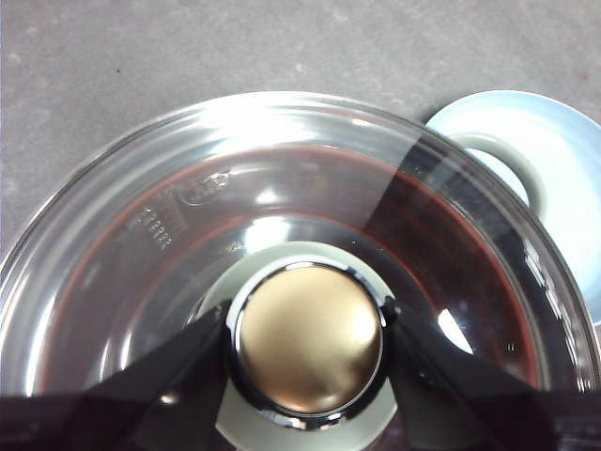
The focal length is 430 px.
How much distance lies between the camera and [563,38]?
0.424m

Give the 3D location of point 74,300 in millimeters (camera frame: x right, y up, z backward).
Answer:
(-100, -32, -183)

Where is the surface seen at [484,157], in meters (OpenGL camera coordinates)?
(0.152, 0.059, -0.368)

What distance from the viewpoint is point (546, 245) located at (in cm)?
19.1

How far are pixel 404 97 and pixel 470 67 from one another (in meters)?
0.076

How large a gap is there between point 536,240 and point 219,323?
0.149 metres

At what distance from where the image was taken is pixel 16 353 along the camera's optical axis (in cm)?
17.0

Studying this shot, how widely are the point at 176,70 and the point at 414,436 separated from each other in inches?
14.22

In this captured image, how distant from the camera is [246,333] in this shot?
105mm

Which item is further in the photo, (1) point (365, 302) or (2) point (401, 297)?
(2) point (401, 297)

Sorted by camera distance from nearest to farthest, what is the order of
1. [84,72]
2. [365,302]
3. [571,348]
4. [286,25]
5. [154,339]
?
[365,302], [571,348], [154,339], [84,72], [286,25]

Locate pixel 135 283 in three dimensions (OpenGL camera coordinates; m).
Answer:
(-0.079, -0.026, -0.197)

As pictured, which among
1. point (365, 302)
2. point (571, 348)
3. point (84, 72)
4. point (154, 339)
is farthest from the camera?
point (84, 72)

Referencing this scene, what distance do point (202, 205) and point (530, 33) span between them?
0.393 m

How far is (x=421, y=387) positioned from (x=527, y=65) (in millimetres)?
411

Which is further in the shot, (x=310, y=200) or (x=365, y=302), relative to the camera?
(x=310, y=200)

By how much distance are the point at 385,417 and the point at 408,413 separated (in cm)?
2.4

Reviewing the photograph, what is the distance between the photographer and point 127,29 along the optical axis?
0.388 meters

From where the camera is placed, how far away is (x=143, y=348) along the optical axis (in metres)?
0.196

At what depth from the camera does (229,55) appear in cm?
38.6

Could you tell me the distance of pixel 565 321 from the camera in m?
0.180

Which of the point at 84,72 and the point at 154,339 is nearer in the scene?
the point at 154,339

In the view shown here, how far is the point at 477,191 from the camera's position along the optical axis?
7.80 inches
